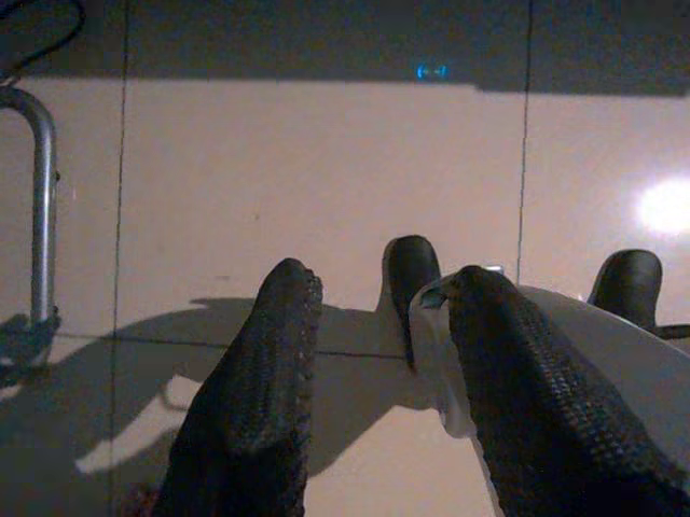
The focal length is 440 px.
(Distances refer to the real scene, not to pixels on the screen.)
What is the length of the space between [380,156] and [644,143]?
1.136 feet

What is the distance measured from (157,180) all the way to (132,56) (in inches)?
7.09

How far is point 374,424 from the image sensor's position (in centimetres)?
60.7

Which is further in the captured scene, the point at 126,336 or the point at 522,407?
the point at 126,336

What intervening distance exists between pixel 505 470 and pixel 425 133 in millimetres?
559

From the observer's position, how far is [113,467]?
0.645 meters

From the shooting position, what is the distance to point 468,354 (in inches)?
3.49

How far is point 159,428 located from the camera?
0.635 meters

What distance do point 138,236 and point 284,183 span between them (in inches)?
8.90

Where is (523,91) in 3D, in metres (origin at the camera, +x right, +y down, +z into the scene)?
(0.232, -0.226, 0.581)

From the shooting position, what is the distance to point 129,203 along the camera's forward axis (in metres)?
0.617

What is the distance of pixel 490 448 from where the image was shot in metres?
0.076

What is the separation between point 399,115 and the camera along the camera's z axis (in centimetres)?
58.5

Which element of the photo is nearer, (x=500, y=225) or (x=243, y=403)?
(x=243, y=403)

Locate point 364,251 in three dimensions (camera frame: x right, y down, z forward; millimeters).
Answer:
(20, -10, 604)

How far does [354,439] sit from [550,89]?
0.551m

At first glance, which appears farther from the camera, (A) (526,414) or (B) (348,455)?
(B) (348,455)

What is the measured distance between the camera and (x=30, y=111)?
601 mm

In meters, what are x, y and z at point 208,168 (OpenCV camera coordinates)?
(-0.201, -0.128, 0.612)

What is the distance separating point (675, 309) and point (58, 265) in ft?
2.838

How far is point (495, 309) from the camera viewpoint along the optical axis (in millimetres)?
80
